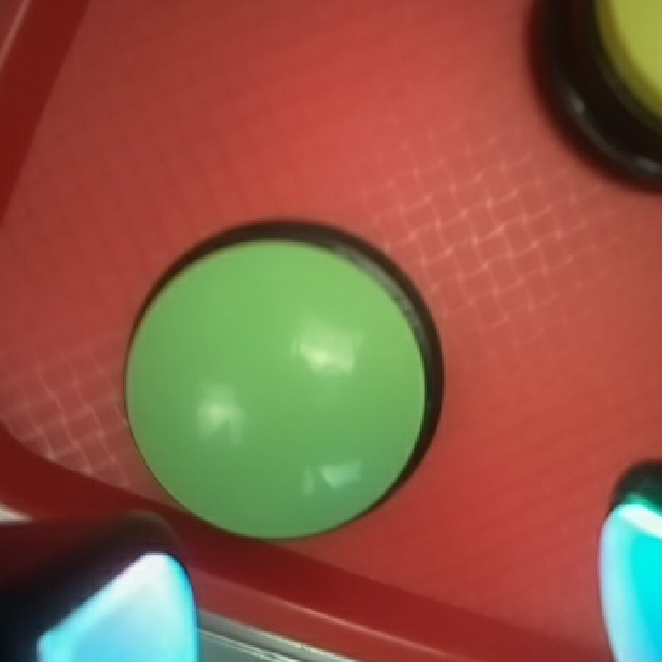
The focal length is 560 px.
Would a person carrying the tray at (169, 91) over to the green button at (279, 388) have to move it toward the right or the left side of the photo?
right
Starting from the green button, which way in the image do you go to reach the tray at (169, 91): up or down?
up
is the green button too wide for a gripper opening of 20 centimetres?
no
